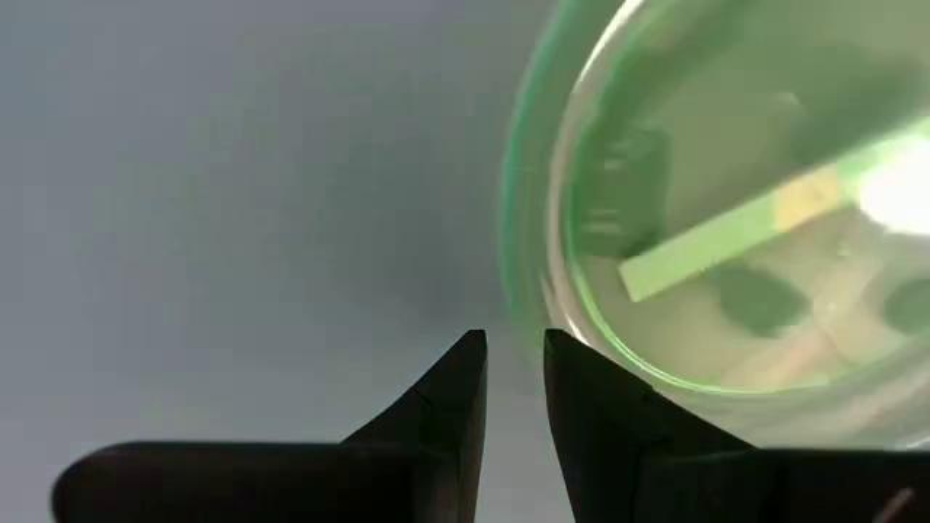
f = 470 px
Input: If the end effector should aim straight at the translucent lime green plate at (728, 231), what in-plane move is needed in centimetres? Roughly is fine. Use a full sentence.
Output: You point straight at the translucent lime green plate at (728, 231) after moving 6 centimetres to the right and 2 centimetres up.
Input: Advance the TCP 5.5 centimetres along its approach direction: would it remain short of the translucent lime green plate at (728, 231)?
Output: no
